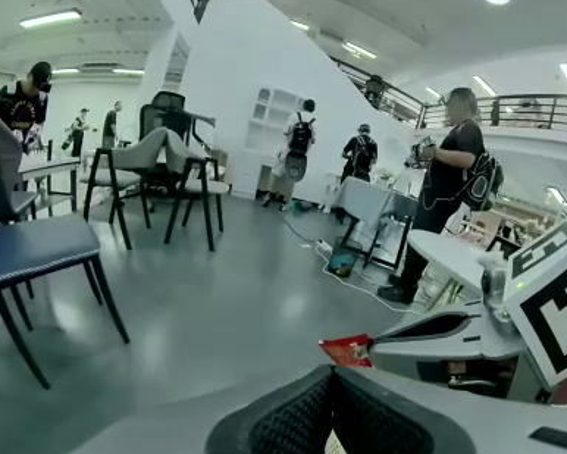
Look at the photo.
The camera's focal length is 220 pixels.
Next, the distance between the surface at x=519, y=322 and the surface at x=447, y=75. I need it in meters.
9.615 m

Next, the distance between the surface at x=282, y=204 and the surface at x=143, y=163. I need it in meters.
2.522 m

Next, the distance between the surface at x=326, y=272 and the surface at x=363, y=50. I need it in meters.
9.164 m

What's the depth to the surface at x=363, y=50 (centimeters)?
701.9 cm

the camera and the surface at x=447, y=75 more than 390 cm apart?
yes

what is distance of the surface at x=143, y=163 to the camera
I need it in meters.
1.400 m

